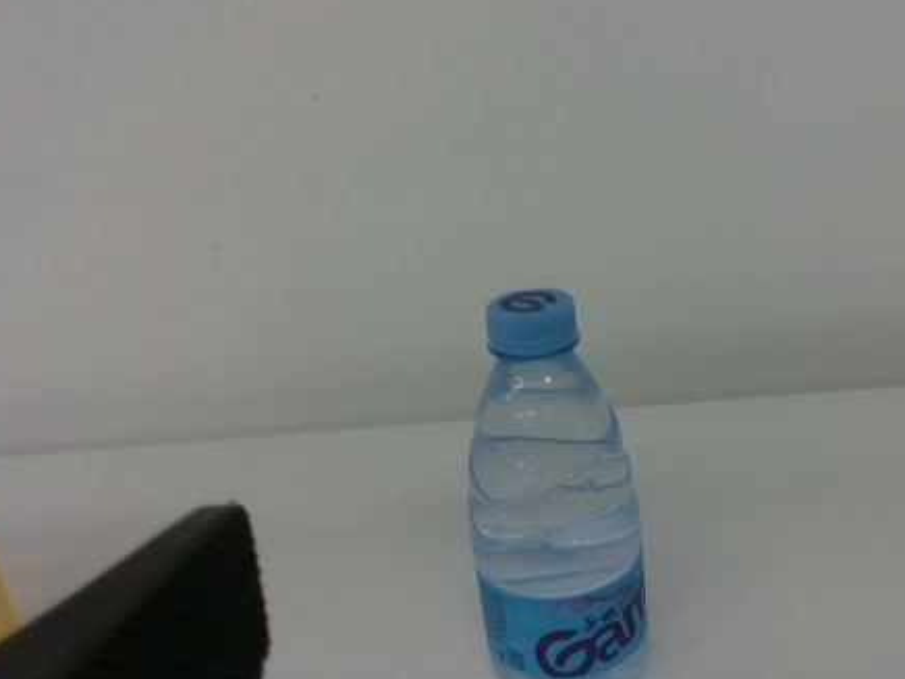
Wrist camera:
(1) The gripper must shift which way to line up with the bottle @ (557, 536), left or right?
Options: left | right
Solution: left
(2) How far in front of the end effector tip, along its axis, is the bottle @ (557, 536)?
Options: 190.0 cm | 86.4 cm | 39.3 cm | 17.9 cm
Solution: 17.9 cm
